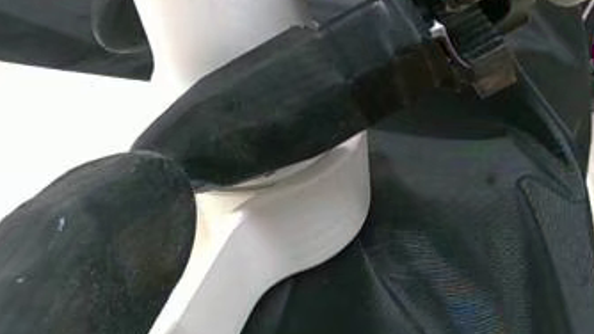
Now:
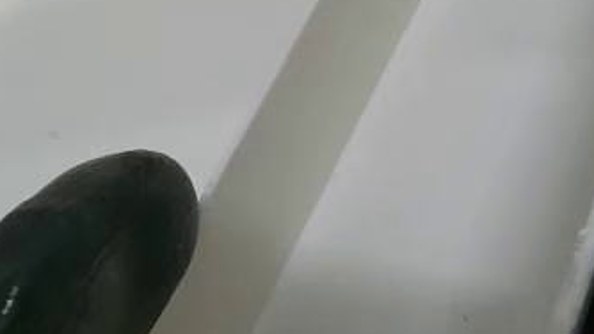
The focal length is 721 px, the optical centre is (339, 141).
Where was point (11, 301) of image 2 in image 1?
on the gripper
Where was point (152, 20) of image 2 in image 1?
out of view
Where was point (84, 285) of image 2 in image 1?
on the gripper
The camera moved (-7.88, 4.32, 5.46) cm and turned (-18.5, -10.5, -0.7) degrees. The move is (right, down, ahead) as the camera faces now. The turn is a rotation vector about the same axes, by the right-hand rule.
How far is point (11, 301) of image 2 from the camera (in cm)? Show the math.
Same point in image 1: it moves with the camera, so can't triangulate
Depth ≈ 6.0 cm
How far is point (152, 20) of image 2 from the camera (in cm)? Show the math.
Same point in image 1: out of view, so can't triangulate
Depth ≈ 17.8 cm
